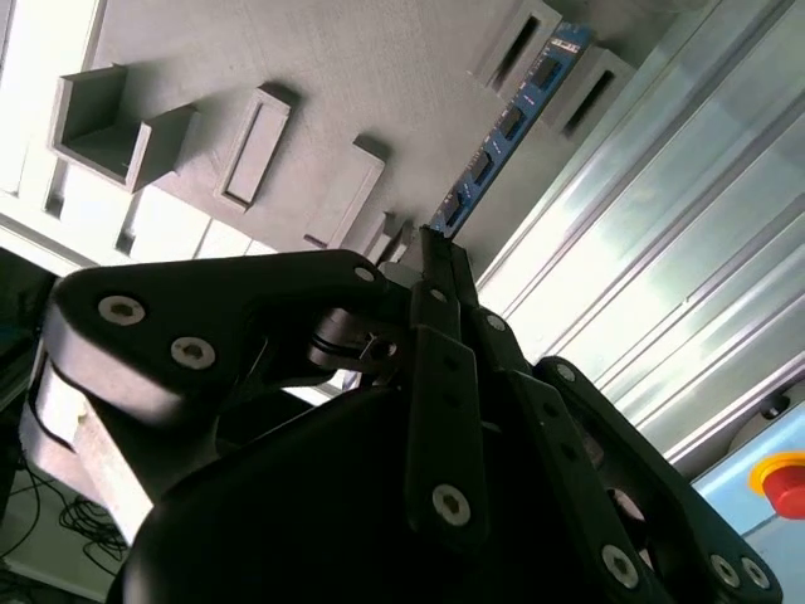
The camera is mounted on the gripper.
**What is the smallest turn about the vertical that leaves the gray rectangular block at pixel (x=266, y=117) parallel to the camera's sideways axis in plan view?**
approximately 60°

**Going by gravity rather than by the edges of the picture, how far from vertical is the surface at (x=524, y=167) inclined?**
approximately 90°

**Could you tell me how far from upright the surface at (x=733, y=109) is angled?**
approximately 87°

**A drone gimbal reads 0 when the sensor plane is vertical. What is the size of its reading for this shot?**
approximately 57°

